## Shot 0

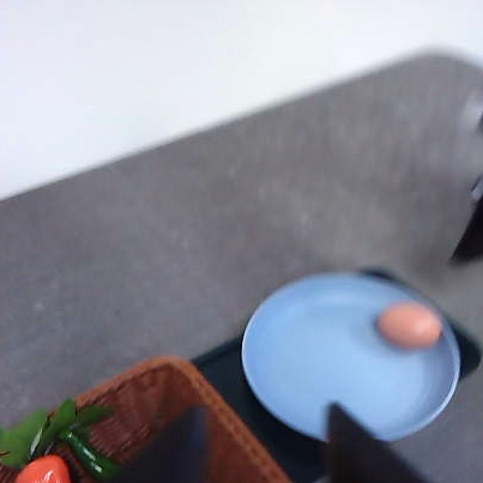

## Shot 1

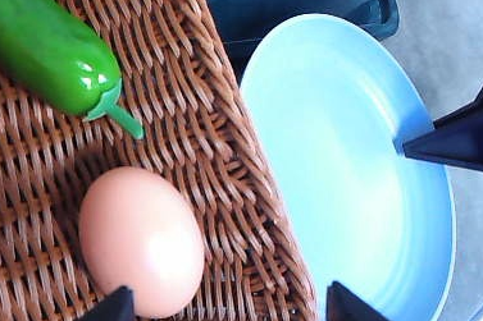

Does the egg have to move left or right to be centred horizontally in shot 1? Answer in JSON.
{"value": "right"}
